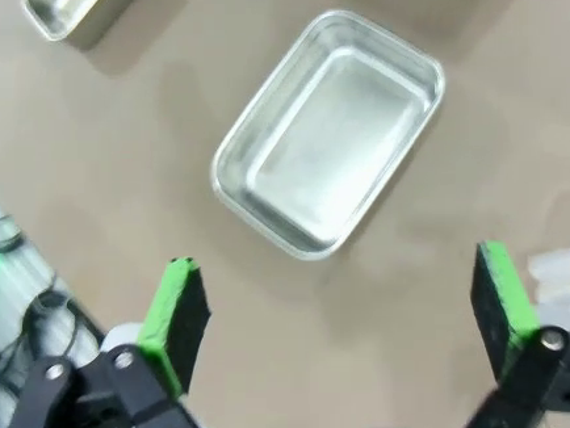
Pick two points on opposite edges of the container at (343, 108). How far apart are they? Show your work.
Real span ≈ 19.6 cm
Edges: (256, 229), (393, 36)
Apparent span = sqrt((393 - 256)^2 + (229 - 36)^2) = 237 px
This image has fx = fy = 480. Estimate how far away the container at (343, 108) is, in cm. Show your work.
Depth = focal length * real span / apparent span = 480 * 19.6 / 237 = 39.7 cm
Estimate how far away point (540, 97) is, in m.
0.399
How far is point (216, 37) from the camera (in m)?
0.473
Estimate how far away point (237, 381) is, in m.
0.401
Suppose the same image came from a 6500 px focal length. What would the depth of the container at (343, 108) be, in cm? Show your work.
Depth = focal length * real span / apparent span = 6500 * 19.6 / 237 = 537.6 cm
